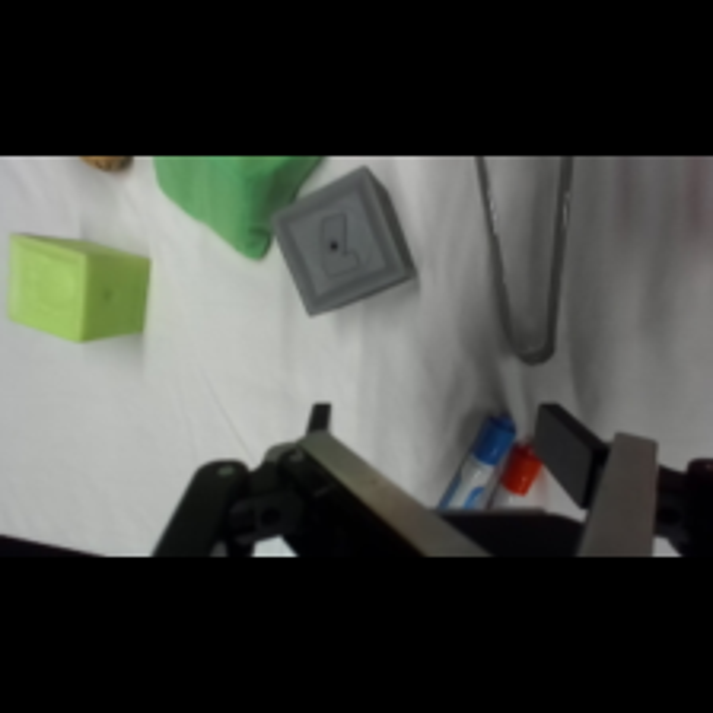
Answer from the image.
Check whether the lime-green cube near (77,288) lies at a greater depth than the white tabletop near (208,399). No
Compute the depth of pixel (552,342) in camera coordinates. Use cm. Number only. 21.9
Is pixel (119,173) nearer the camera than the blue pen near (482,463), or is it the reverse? blue pen near (482,463)
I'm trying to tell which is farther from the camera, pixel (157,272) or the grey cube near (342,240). pixel (157,272)
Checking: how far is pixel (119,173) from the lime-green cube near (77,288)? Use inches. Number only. 3.6
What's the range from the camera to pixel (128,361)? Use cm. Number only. 29.4
